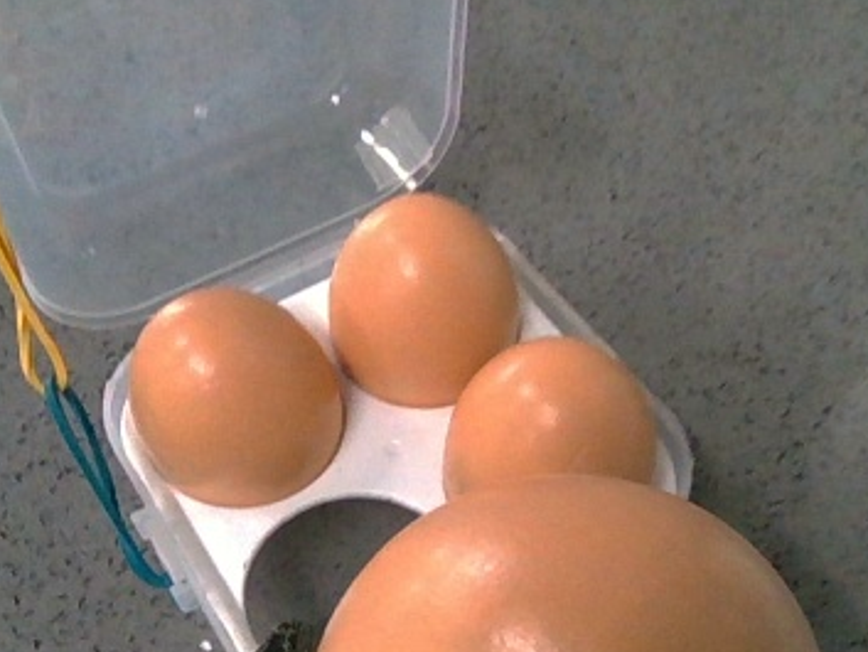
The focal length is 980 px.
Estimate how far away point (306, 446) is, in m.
0.194
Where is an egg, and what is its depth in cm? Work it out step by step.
Location: (421, 298)
Edges: (346, 371), (489, 228)
Size in the image = sqrt((489 - 346)^2 + (371 - 228)^2) = 202 px
Real size: about 4.3 cm
Distance from the camera = focal length * real size / size in the image = 980 * 4.3 / 202 = 20.9 cm
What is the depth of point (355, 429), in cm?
20.9
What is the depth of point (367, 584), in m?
0.083
